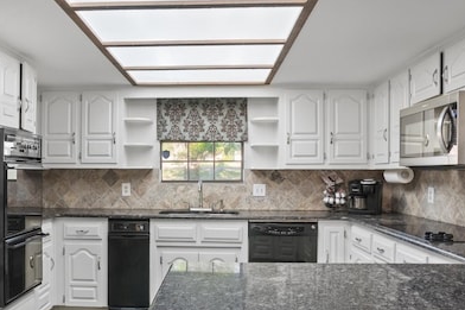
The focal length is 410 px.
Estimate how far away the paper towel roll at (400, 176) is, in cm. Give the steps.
Opposite edges: (383, 176), (414, 174)
Physical size ≈ 28.1 cm
Apparent size = sqrt((414 - 383)^2 + (176 - 174)^2) = 31 px
Distance = focal length * physical size / apparent size = 410 * 28.1 / 31 = 371.6 cm
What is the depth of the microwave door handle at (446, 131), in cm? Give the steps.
Opposite edges: (446, 106), (446, 153)
Physical size ≈ 28.3 cm
Apparent size = 153 - 106 = 47 px
Distance = focal length * physical size / apparent size = 410 * 28.3 / 47 = 246.9 cm
